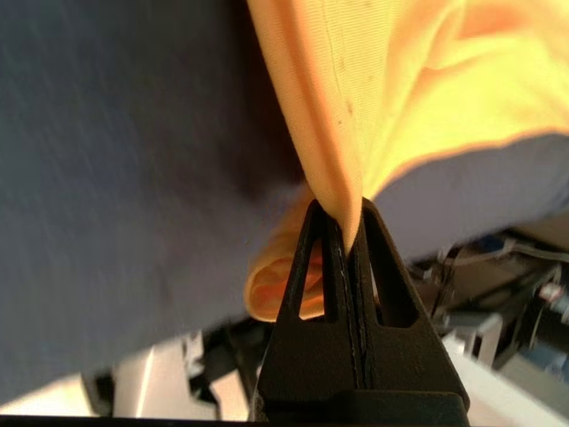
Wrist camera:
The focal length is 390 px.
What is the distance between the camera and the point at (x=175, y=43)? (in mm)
Approximately 106mm.
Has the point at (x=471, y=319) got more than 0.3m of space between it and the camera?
Yes.
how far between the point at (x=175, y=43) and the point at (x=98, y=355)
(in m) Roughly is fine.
About 0.12m.
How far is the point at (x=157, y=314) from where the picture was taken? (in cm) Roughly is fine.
The camera is 16cm from the point at (x=157, y=314).
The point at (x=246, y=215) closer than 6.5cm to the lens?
No.
